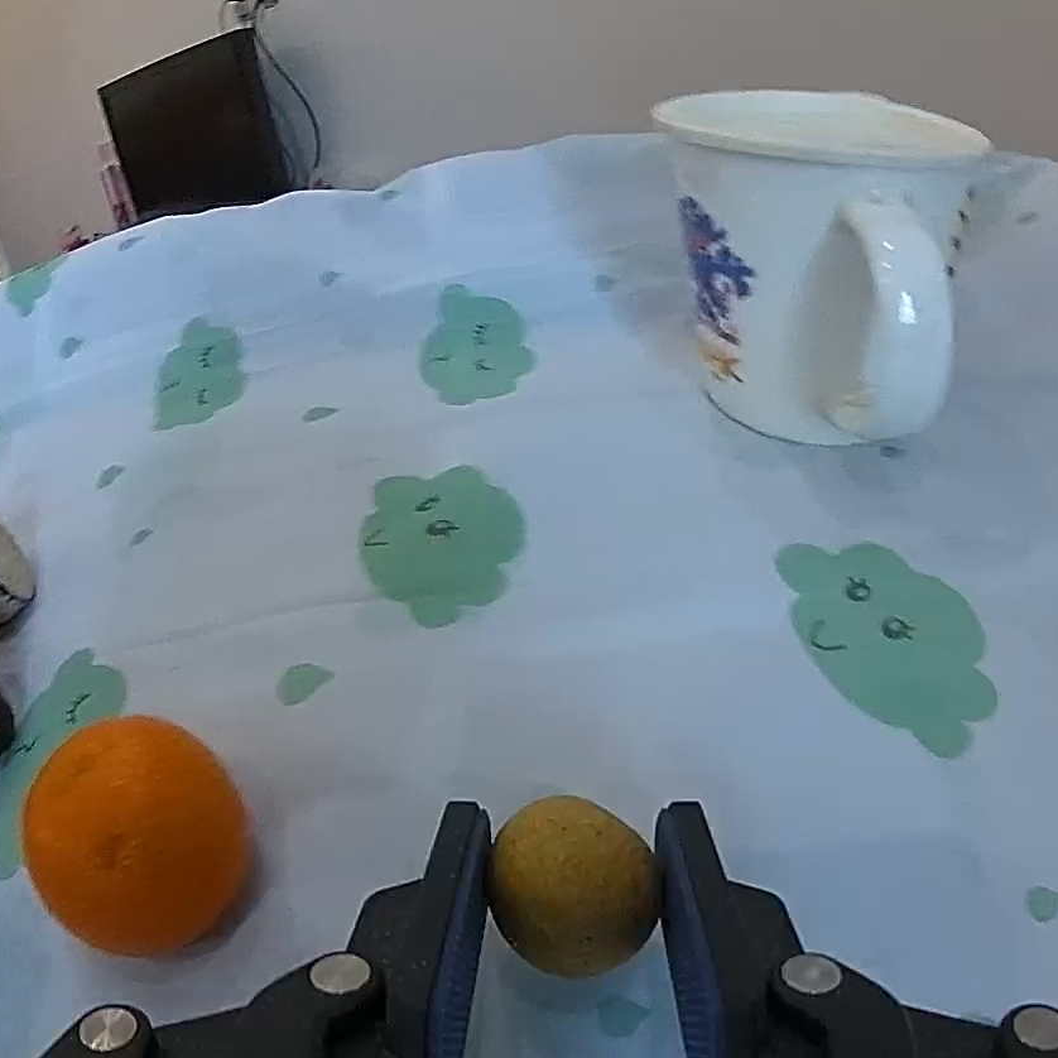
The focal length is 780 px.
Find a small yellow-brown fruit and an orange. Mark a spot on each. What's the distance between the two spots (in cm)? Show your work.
Small yellow-brown fruit: pixel (573, 894), depth: about 10.2 cm
Orange: pixel (135, 831), depth: about 11.4 cm
Difference across the image: about 7.4 cm
Depth difference = 11.4 - 10.2 = 1.2 cm
Straight-line distance = sqrt(difference across the image^2 + depth difference^2) = sqrt(7.4^2 + 1.2^2) = 7.5 cm
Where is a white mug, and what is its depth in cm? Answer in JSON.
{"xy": [811, 263], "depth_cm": 17.6}
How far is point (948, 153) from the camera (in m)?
0.152
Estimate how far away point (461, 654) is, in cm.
17.5
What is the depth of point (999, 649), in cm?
16.0
